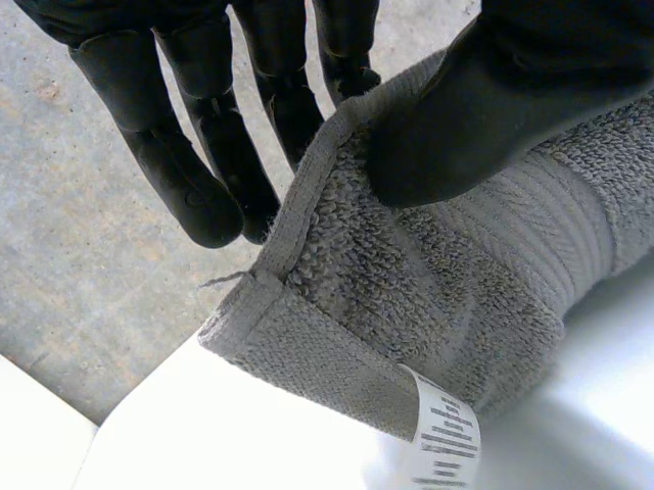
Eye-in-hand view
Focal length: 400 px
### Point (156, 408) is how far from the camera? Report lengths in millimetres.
543 millimetres

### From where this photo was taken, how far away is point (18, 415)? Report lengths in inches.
20.8 inches

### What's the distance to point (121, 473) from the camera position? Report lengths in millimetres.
463 millimetres

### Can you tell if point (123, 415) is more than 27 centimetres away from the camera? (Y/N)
Y

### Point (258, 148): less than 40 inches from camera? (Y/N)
Y

